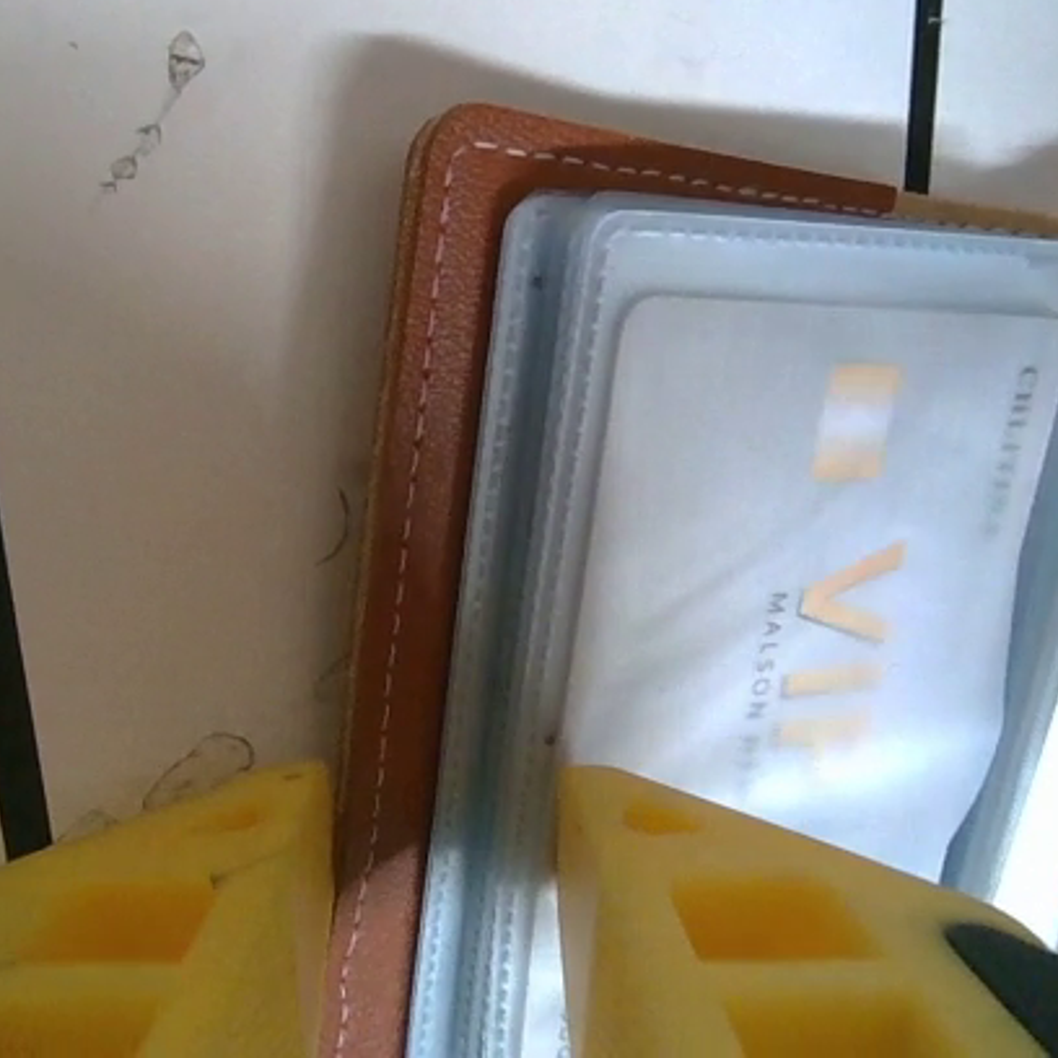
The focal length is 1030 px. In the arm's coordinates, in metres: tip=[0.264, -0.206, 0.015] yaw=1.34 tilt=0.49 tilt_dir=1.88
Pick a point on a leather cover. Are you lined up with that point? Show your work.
Leather cover: at (478, 162)
Going straight down, the gripper lands at: (441, 815)
Offset right in the image ≈ 0.002 m
Offset up in the image ≈ 0.057 m
Image right, in the arm's axes = (cos(yaw), sin(yaw)) = (cos(1.34), sin(1.34)) = (0.229, 0.973)
Image up, in the arm's axes = (-sin(yaw), cos(yaw)) = (-0.973, 0.229)
Move = offset right · image right + offset up · image up = 0.002 · (0.229, 0.973) + 0.057 · (-0.973, 0.229) = (-0.055, 0.015) m
New position = tip + move = (0.264, -0.206) + (-0.055, 0.015) = (0.209, -0.191) m
Length of the move = √((-0.055)² + 0.015²) = 0.057 m
Lined up (within 0.02 m)? 0.057 ≥ 0.02, so no
